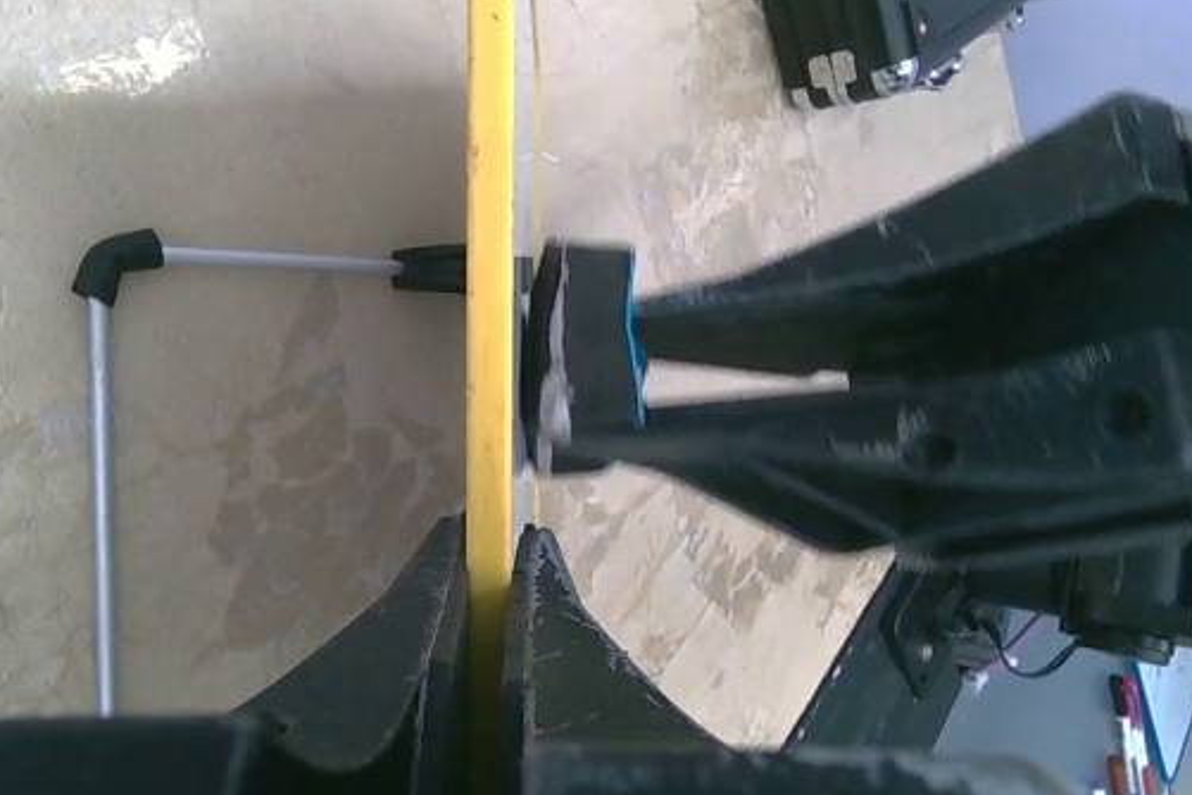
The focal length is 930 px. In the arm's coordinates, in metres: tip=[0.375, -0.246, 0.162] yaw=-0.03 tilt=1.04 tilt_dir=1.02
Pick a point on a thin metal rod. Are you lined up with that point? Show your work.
Thin metal rod: pixel (101, 417)
Spot straight below the gripper: (171, 477)
Offset right in the picture: about -0.020 m
Offset up in the picture: about 0.017 m
Picture right, in the arm's axes = (cos(yaw), sin(yaw)) = (cos(-0.03), sin(-0.03)) = (1.000, -0.030)
Picture up, in the arm's axes = (-sin(yaw), cos(yaw)) = (0.030, 1.000)
Move = offset right * picture right + offset up * picture up = -0.020 * (1.000, -0.030) + 0.017 * (0.030, 1.000) = (-0.019, 0.018) m
Goal = tip + move = (0.375, -0.246) + (-0.019, 0.018) = (0.356, -0.228) m
Length of the move = sqrt((-0.019)^2 + 0.018^2) = 0.026 m
Lined up (within 0.02 m)? 0.026 >= 0.02, so no
